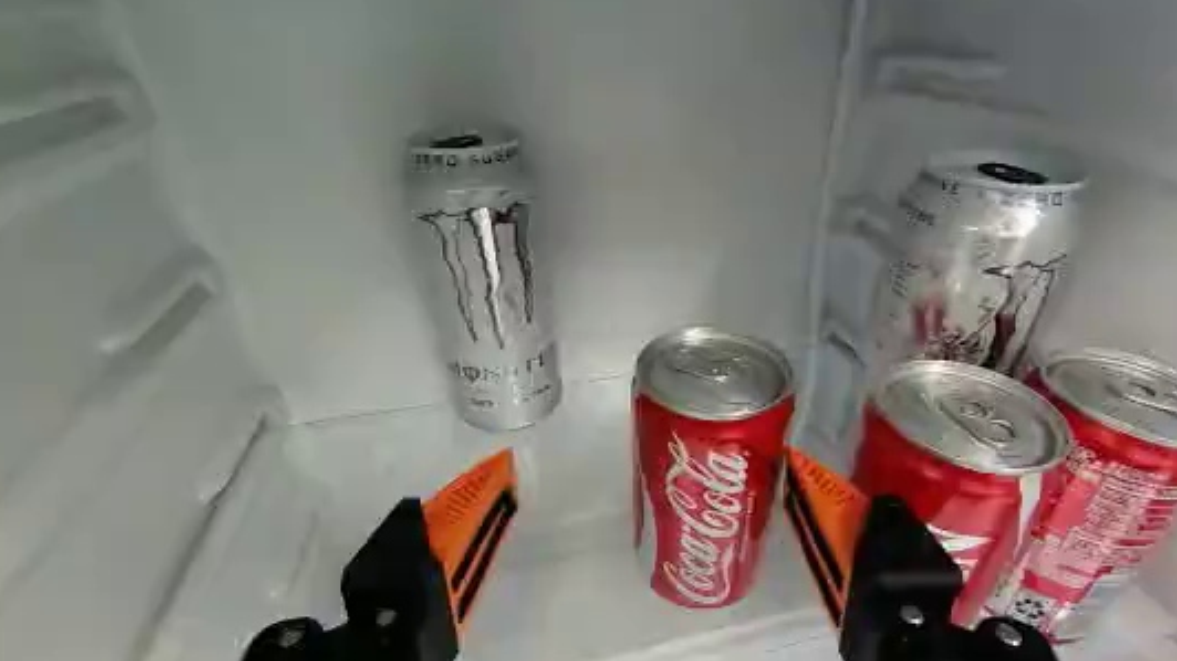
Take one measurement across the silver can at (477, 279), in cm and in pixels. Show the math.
Physical size ≈ 5.7 cm
Edges: (425, 287), (539, 270)
Size in the image = √((539 - 425)² + (287 - 270)²) = 115 px
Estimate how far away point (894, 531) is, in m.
0.123
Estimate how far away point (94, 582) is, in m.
0.184
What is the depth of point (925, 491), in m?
0.155
